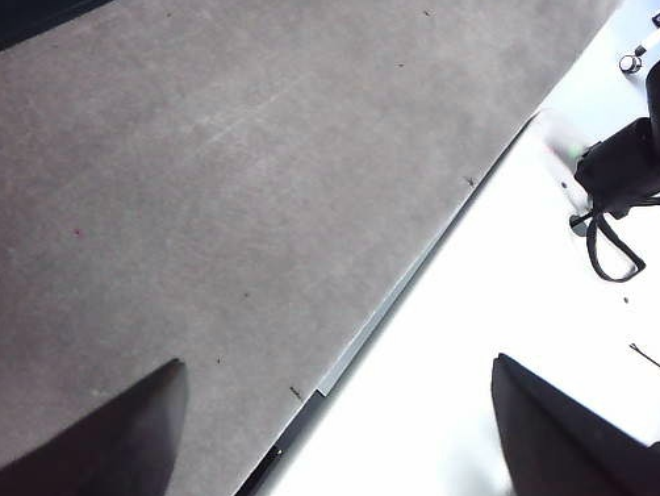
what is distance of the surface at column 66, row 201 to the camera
30.7 centimeters
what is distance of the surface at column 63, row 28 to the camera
34.3 centimeters
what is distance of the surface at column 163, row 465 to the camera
11.0 centimeters
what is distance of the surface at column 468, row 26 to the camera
52.9 centimeters
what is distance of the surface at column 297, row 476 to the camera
30.9 centimeters
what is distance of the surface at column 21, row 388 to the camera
26.8 centimeters
